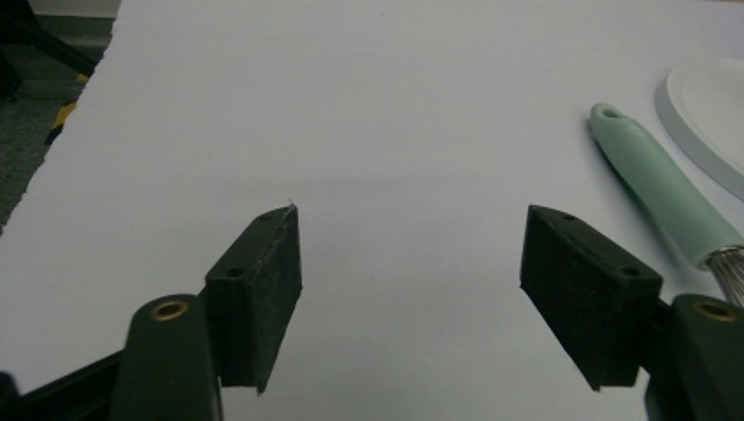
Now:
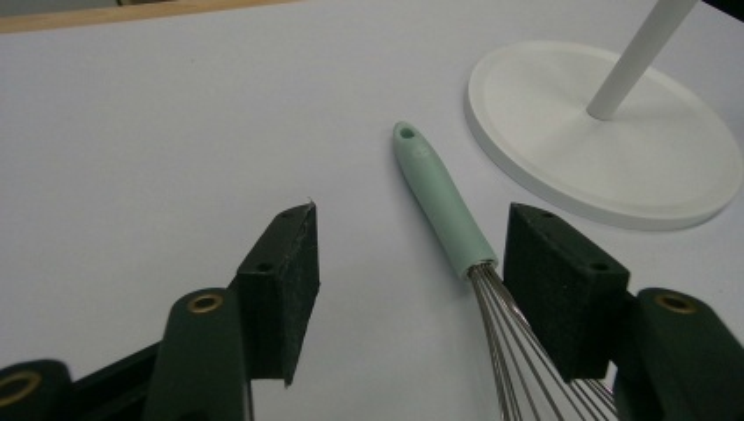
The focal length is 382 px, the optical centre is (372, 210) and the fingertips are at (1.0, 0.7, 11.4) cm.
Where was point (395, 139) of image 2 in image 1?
[594, 118]
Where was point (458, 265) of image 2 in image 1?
[691, 248]
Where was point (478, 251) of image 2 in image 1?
[722, 236]
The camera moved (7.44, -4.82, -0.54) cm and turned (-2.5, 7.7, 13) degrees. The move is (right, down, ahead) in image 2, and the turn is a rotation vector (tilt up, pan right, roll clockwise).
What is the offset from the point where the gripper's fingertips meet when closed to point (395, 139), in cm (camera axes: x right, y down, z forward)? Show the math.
Same point in image 1: (594, 118)
Lens distortion: small
Without the rotation = (594, 118) rotated by (2.5, -7.7, -13) degrees = (507, 67)
Parallax in x = 507 - 395 = 112 px
Pixels from centre = 507 - 372 = 135 px
Depth = (focal length * move right - pixels from centre * move ahead) / parallax = (382 * 7.44 - 135 * (-0.54)) / 112 = (2842.08 - (-72.9)) / 112 = 2914.98 / 112 = 26.0 cm
Right of the camera = (x - centre x) * depth / focal length = (395 - 372) * 26.0 / 382 = 1.6 cm
Down from the camera = (y - centre y) * depth / focal length = (139 - 210) * 26.0 / 382 = -4.8 cm
From the fingertips = (right, down, depth) - fingertips = (1.6, -4.8, 26.0) - (1.0, 0.7, 11.4) = (0.6, -5.5, 14.6) cm
Between the fingers? no
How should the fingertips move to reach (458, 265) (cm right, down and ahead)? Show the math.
Same point in image 1: (691, 248)
Lens distortion: small
Without the rotation = (691, 248) rotated by (2.5, -7.7, -13) degrees = (611, 168)
Parallax in x = 611 - 458 = 153 px
Pixels from centre = 611 - 372 = 239 px
Depth = (focal length * move right - pixels from centre * move ahead) / parallax = (382 * 7.44 - 239 * (-0.54)) / 153 = (2842.08 - (-129.06)) / 153 = 2971.14 / 153 = 19.4 cm
Right of the camera = (x - centre x) * depth / focal length = (458 - 372) * 19.4 / 382 = 4.4 cm
Down from the camera = (y - centre y) * depth / focal length = (265 - 210) * 19.4 / 382 = 2.8 cm
From the fingertips = (right, down, depth) - fingertips = (4.4, 2.8, 19.4) - (1.0, 0.7, 11.4) = (3.4, 2.1, 8.0) cm
Between the fingers? no
